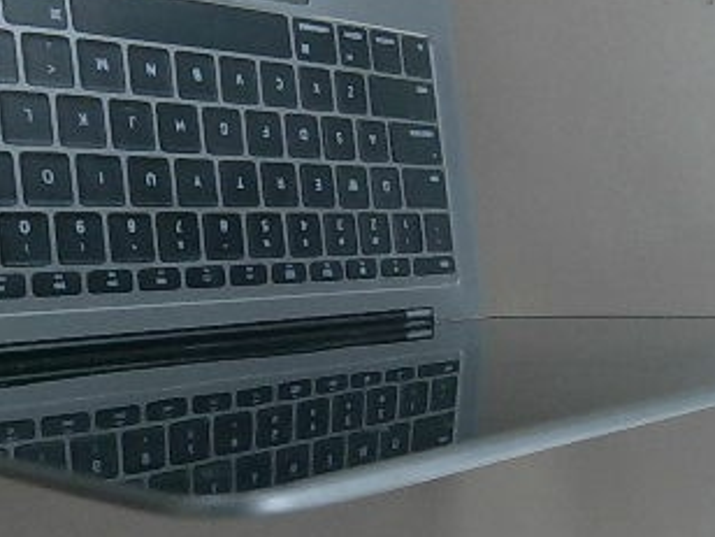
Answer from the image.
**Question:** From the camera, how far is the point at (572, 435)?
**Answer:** Its depth is about 156 millimeters.

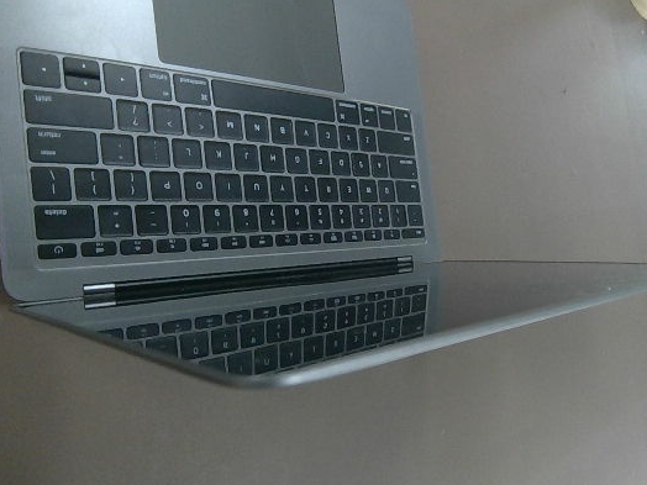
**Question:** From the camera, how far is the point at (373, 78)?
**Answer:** Its depth is about 433 millimeters.

